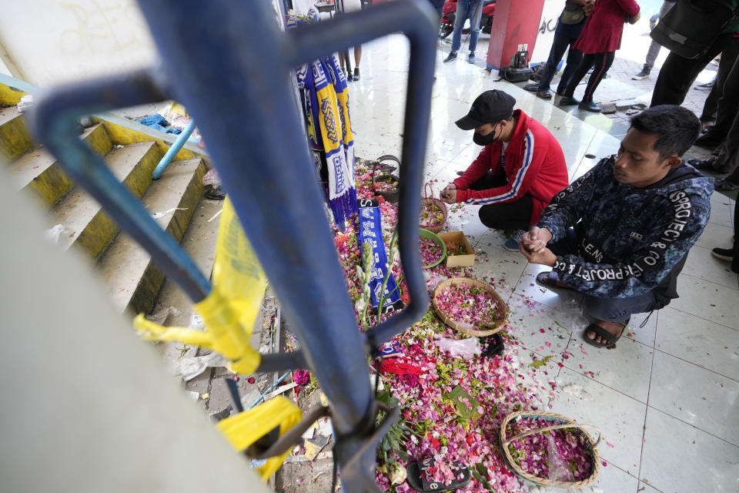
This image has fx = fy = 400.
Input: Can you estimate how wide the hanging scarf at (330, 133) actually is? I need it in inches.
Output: I'd say 6.7 in.
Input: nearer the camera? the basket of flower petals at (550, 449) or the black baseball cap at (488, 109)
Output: the basket of flower petals
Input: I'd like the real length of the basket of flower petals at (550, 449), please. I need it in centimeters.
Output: About 32.5 cm, I think.
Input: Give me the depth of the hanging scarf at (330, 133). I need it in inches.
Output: 61.9 in.
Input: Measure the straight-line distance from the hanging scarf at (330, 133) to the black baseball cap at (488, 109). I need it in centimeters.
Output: I'd say 64.0 cm.
